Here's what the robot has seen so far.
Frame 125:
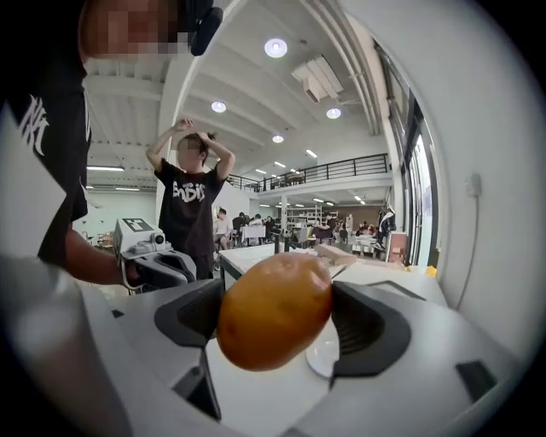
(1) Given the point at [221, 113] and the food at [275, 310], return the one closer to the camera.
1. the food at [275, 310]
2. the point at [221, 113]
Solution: 1
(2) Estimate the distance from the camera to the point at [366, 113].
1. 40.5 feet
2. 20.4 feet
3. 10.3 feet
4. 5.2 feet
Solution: 3
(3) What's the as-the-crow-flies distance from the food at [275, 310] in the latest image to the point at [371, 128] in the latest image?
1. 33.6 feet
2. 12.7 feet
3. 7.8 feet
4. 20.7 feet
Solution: 4
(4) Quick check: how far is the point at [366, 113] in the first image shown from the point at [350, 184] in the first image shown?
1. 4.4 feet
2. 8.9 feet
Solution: 2
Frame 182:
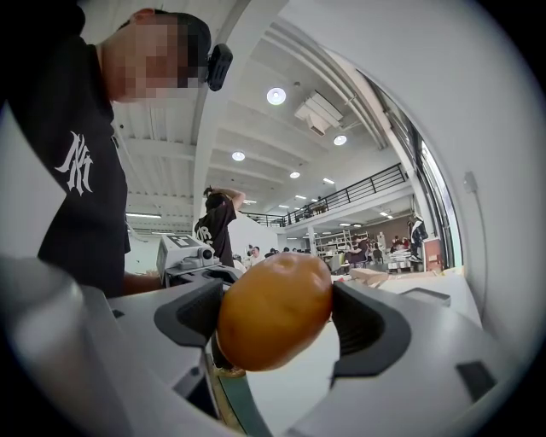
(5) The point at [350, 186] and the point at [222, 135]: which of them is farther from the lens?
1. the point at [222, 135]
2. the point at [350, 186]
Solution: 2
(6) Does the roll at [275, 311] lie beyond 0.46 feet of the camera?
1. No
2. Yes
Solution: 1
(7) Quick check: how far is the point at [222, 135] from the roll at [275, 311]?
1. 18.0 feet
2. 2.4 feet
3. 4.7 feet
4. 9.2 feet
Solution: 1
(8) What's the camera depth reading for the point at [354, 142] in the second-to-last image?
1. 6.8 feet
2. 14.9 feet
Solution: 2
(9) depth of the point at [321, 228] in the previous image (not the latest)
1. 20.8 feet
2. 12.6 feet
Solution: 2
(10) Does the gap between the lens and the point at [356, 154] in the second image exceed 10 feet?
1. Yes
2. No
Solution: 1
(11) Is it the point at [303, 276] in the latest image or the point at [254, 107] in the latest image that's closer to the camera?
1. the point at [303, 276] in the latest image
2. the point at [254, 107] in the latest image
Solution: 1
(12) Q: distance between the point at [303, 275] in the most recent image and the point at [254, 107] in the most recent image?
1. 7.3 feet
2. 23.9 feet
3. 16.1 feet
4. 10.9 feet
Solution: 3
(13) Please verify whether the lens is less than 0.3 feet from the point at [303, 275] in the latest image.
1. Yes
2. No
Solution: 1
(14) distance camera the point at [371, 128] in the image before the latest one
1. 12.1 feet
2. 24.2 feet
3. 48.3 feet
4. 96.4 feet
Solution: 1
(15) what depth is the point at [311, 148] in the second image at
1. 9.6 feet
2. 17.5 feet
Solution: 2
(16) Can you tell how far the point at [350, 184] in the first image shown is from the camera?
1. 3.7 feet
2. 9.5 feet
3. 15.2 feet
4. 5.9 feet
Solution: 3
